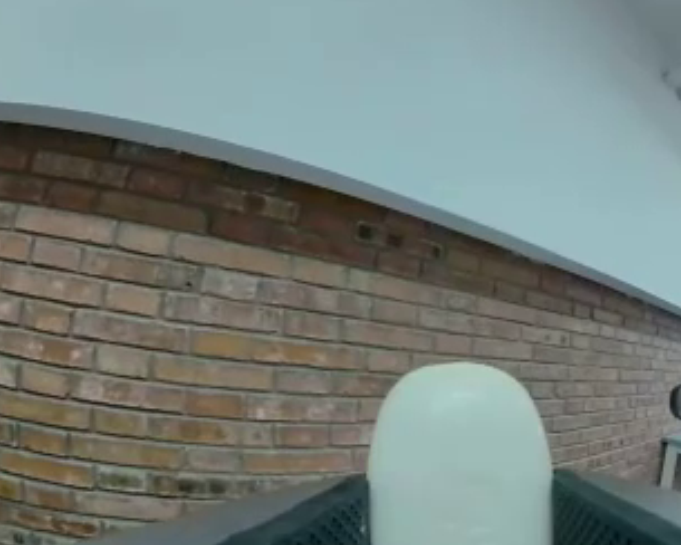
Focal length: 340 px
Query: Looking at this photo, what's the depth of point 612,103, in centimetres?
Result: 100.4 centimeters
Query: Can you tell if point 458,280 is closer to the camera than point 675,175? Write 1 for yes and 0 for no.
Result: 1
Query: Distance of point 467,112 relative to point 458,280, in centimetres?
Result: 42.9 centimeters
